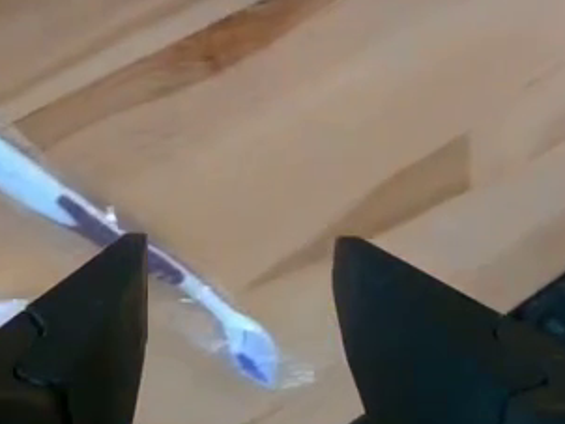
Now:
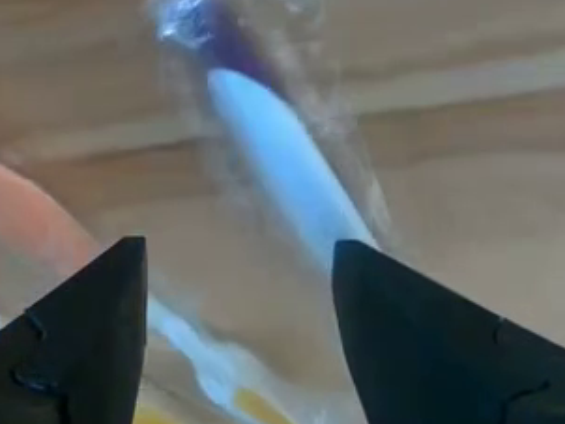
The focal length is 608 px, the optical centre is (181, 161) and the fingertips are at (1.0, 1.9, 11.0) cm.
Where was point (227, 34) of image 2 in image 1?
out of view
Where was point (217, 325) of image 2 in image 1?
out of view
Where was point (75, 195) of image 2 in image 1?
out of view
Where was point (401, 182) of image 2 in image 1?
[63, 153]
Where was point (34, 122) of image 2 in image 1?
out of view
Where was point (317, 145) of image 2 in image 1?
out of view
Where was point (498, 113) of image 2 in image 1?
[95, 92]
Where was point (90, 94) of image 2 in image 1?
out of view
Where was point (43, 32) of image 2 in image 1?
out of view
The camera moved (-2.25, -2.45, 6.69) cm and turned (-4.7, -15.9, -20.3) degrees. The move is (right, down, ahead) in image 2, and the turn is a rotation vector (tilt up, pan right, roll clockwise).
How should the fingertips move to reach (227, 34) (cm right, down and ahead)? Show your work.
Match in image 1: out of view, so can't triangulate
Estimated depth: about 9.8 cm
Right of the camera = (x - centre x) * depth / focal length = (227 - 181) * 9.8 / 608 = 0.7 cm
Down from the camera = (y - centre y) * depth / focal length = (34 - 161) * 9.8 / 608 = -2.0 cm
Offset = (right, down, depth) - fingertips = (0.7, -2.0, 9.8) - (1.0, 1.9, 11.0) = (-0.3, -3.9, -1.2) cm
Between the fingers? no
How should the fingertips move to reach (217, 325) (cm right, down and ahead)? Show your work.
Match in image 1: out of view, so can't triangulate
Estimated depth: about 13.6 cm
Right of the camera = (x - centre x) * depth / focal length = (217 - 181) * 13.6 / 608 = 0.8 cm
Down from the camera = (y - centre y) * depth / focal length = (325 - 161) * 13.6 / 608 = 3.7 cm
Offset = (right, down, depth) - fingertips = (0.8, 3.7, 13.6) - (1.0, 1.9, 11.0) = (-0.2, 1.8, 2.6) cm
Between the fingers? no
